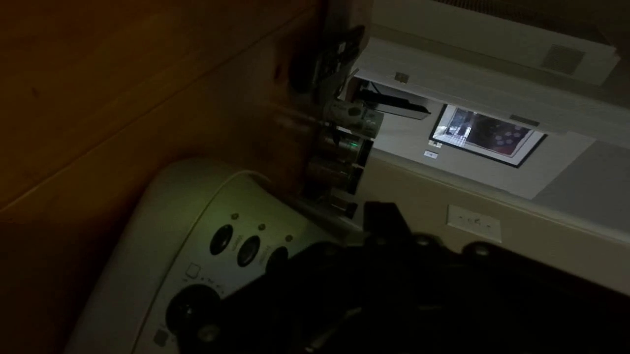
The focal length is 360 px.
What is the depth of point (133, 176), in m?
0.20
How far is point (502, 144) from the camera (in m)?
2.65
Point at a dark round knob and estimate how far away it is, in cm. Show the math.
Location: (222, 237)
Edges: (213, 254), (229, 224)
Size in the image = √((229 - 213)² + (254 - 224)²) = 34 px
Physical size ≈ 1.7 cm
Depth = focal length × physical size / size in the image = 360 × 1.7 / 34 = 18.0 cm
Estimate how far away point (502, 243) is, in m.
0.74
